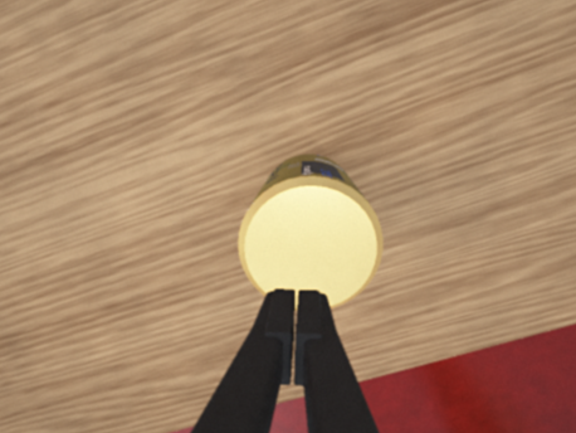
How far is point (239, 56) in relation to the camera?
0.786ft

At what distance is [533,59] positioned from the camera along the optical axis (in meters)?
0.229

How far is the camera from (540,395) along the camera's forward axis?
1.196 metres

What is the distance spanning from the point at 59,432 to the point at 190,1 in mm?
436

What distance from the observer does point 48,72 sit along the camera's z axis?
0.820 feet

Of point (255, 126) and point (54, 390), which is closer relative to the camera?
point (255, 126)

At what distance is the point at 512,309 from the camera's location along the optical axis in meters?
0.287

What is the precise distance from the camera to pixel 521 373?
1.171 metres

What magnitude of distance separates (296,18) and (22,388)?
43.1cm

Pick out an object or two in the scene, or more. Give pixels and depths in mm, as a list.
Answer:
- can (311, 232): 159 mm

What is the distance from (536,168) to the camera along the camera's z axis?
0.251 metres

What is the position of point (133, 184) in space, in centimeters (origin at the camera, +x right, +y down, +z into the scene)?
(-12.6, -2.6, 27.1)

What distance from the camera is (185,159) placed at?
26.3 cm

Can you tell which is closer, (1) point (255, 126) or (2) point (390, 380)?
(1) point (255, 126)

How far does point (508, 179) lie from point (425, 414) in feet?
4.360

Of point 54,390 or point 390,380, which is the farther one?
point 390,380

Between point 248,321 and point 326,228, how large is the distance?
0.181m

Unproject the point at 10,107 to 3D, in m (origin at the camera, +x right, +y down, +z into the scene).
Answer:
(-0.212, -0.083, 0.259)
